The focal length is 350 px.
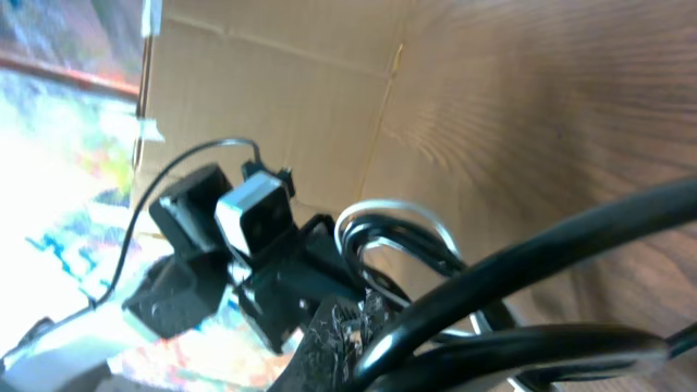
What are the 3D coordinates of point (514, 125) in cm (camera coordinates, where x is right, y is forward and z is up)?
(15.4, 32.0, 6.2)

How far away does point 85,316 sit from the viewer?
34.3 centimetres

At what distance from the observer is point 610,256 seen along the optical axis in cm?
19.8

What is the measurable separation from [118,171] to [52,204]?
210 millimetres

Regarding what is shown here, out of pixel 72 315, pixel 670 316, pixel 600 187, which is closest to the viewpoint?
pixel 670 316

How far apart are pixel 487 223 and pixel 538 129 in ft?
0.310

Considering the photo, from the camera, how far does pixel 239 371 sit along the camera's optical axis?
1158 mm

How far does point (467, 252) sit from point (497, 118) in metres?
0.137

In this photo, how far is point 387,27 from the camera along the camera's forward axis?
33.76 inches

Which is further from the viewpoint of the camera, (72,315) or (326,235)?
(72,315)

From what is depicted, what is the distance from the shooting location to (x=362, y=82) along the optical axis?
2.930 ft

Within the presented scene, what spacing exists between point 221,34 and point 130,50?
222 millimetres

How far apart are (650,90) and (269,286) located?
25.7cm

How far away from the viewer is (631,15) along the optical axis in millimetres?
219

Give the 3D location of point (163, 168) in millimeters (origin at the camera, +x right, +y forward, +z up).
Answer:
(-479, 928, 69)

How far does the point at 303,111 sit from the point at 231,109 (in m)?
0.181

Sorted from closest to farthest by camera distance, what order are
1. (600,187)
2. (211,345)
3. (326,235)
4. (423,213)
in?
1. (600,187)
2. (326,235)
3. (423,213)
4. (211,345)

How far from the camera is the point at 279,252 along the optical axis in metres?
0.261

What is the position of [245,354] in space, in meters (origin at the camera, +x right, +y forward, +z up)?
(-0.322, 1.137, -0.517)

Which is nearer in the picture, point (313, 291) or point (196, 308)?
point (313, 291)

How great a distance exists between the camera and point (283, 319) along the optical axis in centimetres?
25.3

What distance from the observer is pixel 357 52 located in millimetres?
869
